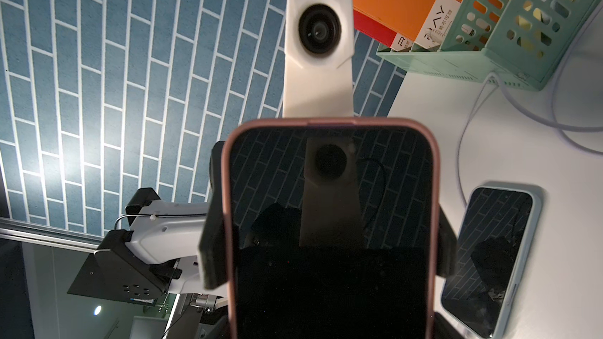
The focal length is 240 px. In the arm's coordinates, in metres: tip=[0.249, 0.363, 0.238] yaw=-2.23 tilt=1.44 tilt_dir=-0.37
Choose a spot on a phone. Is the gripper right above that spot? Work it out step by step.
Phone: at (502, 212)
Spot straight below the gripper: (323, 321)
Gap right in the image ≈ -0.008 m (measured parallel to the ground, though from here the point appears right of the landing spot)
Gap up in the image ≈ 0.134 m
Image right, in the arm's axes = (cos(yaw), sin(yaw)) = (cos(-2.23), sin(-2.23)) = (-0.612, -0.790)
Image up, in the arm's axes = (-sin(yaw), cos(yaw)) = (0.790, -0.612)
Move = gap right × image right + gap up × image up = -0.008 × (-0.612, -0.790) + 0.134 × (0.790, -0.612) = (0.111, -0.076) m
New position = tip + move = (0.249, 0.363) + (0.111, -0.076) = (0.360, 0.287) m
Distance to move = √(0.111² + (-0.076)²) = 0.135 m
Lined up (within 0.02 m)? 0.135 ≥ 0.02, so no
